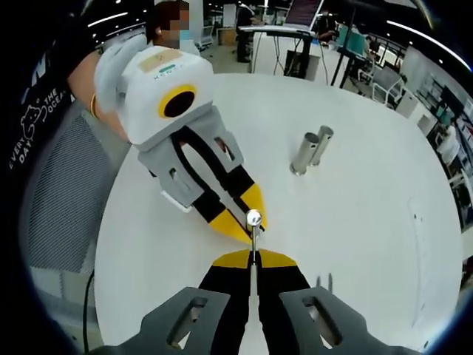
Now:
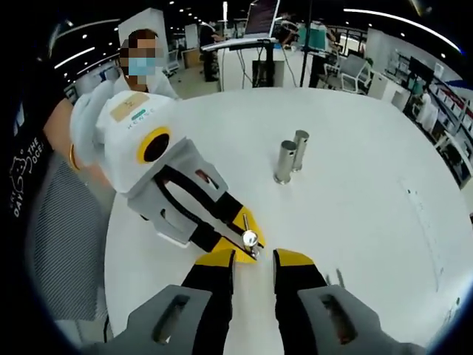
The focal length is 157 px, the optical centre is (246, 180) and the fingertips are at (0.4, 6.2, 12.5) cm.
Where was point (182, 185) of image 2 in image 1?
[198, 149]
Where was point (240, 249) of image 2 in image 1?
[241, 227]
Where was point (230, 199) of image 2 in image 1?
[243, 173]
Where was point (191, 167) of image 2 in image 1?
[211, 133]
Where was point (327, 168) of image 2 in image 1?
[343, 170]
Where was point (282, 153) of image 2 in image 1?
[304, 144]
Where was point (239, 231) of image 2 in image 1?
[244, 207]
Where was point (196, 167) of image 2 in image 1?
[216, 134]
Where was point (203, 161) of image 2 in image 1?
[224, 129]
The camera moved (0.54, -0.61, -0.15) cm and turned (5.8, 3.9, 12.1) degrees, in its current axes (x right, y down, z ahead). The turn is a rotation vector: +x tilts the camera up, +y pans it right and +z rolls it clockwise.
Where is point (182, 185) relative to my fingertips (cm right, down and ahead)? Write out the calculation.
Match in image 1: (198, 149)
Lens distortion: small
Corrected for the turn = (198, 149) rotated by (-5.8, -3.9, -12.1) degrees = (183, 177)
Disparity in y = 177 - 185 = -8 px, too small to triangulate
Depth ~ 13.8 cm
Right of the camera ~ -5.9 cm
Down from the camera ~ 0.4 cm
Offset = (right, down, depth) - fingertips = (-5.9, 0.4, 13.8) - (0.4, 6.2, 12.5) = (-6.3, -5.8, 1.3) cm
If I closed now, would that point be between the fingertips? no
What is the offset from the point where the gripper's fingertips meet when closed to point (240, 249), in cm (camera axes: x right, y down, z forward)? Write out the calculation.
Match in image 1: (241, 227)
Lens distortion: small
Corrected for the turn = (241, 227) rotated by (-5.8, -3.9, -12.1) degrees = (242, 246)
Disparity in y = 246 - 249 = -3 px, too small to triangulate
Depth ~ 13.3 cm
Right of the camera ~ -0.5 cm
Down from the camera ~ 6.3 cm
Offset = (right, down, depth) - fingertips = (-0.5, 6.3, 13.3) - (0.4, 6.2, 12.5) = (-0.9, 0.1, 0.8) cm
If I closed now, would that point be between the fingertips? maybe
